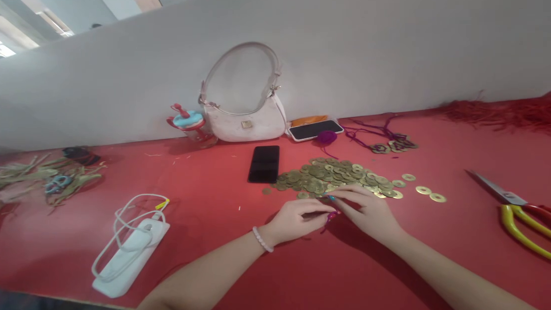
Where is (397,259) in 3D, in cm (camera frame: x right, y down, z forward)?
(18.8, 21.8, 27.5)

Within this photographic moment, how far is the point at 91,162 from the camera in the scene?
54.0 centimetres

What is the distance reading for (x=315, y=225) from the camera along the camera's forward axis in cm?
25.6

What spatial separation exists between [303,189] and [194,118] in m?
0.390

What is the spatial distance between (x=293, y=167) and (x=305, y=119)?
0.233 metres

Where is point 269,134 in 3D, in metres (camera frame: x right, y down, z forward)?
(-0.019, -0.082, 0.483)

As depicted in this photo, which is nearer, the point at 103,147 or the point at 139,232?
the point at 139,232

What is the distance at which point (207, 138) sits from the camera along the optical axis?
0.506 meters

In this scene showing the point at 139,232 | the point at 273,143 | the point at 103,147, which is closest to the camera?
the point at 139,232

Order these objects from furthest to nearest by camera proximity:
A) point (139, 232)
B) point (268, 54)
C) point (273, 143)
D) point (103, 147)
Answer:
1. point (103, 147)
2. point (273, 143)
3. point (268, 54)
4. point (139, 232)

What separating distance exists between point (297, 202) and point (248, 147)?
298 millimetres

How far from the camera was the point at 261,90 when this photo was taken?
442mm

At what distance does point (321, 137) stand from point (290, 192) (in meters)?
0.216

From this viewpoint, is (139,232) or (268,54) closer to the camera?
(139,232)

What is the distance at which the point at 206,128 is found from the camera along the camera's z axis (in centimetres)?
47.5

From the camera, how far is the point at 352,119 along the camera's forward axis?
21.70 inches

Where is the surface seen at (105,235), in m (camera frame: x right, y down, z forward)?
(-0.413, 0.262, 0.326)

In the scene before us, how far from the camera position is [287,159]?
44.2cm

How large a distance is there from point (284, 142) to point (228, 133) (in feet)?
0.609

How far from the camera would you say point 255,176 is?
1.347ft

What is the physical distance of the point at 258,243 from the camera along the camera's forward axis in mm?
253

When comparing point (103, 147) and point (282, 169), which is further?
point (103, 147)

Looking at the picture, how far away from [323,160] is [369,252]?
9.65 inches
